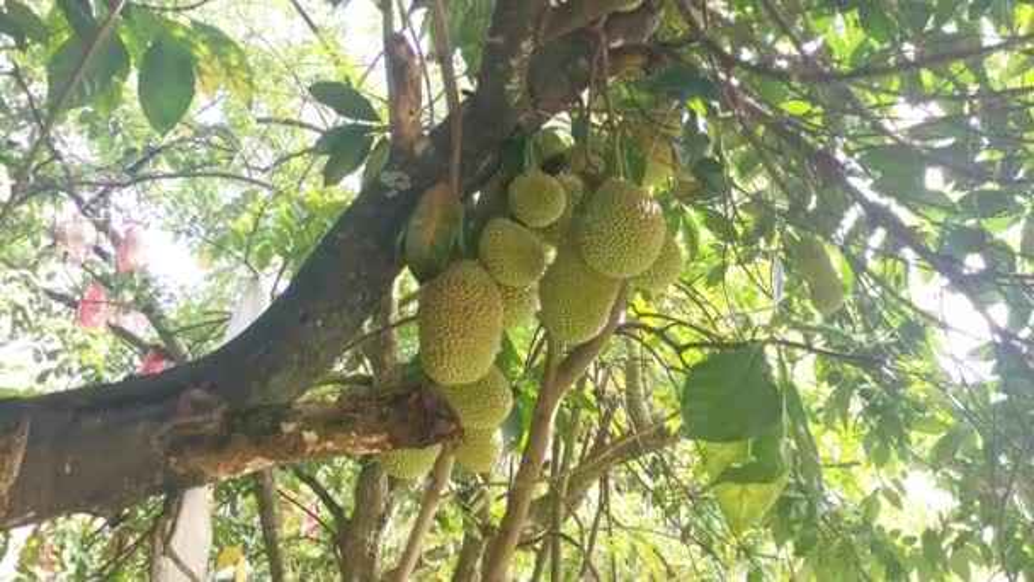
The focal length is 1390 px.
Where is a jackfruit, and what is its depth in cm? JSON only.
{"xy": [460, 324], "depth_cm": 316.7}
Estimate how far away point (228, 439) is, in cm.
298.9
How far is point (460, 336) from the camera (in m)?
3.187
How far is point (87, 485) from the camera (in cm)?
295.9
